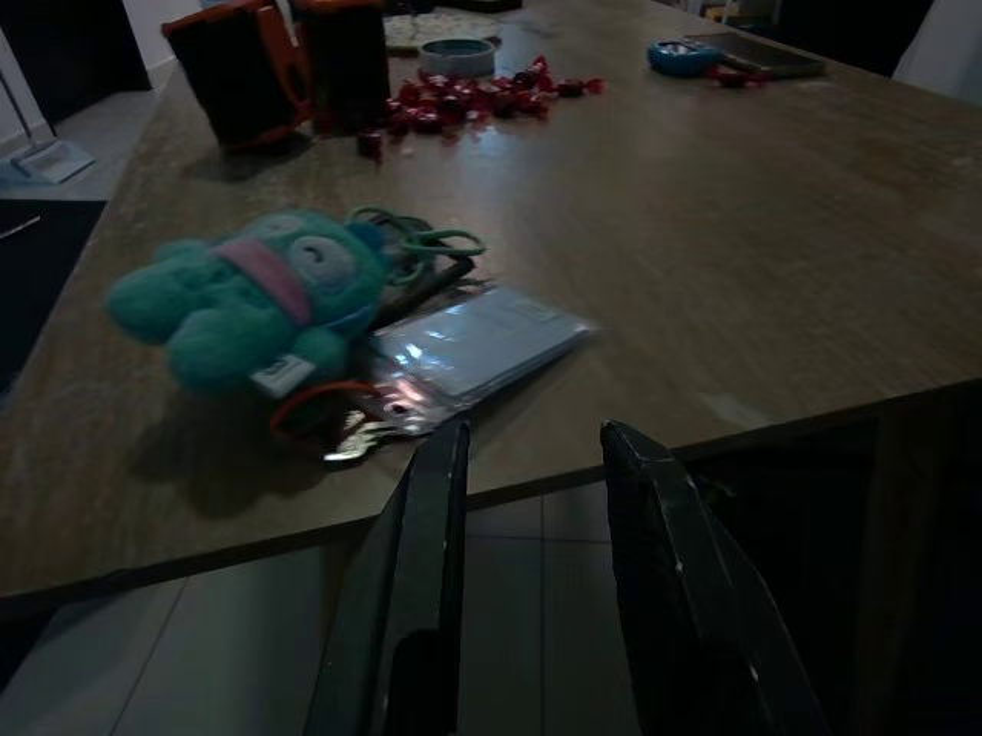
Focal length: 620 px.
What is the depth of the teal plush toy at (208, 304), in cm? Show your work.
Real size: about 9.4 cm
Edge pixels: (111, 314), (383, 287)
Apparent size = sqrt((383 - 111)^2 + (314 - 287)^2) = 273 px
Depth = focal length * real size / apparent size = 620 * 9.4 / 273 = 21.3 cm
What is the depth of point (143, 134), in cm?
49.4
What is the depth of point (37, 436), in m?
0.23
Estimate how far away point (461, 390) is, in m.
0.23
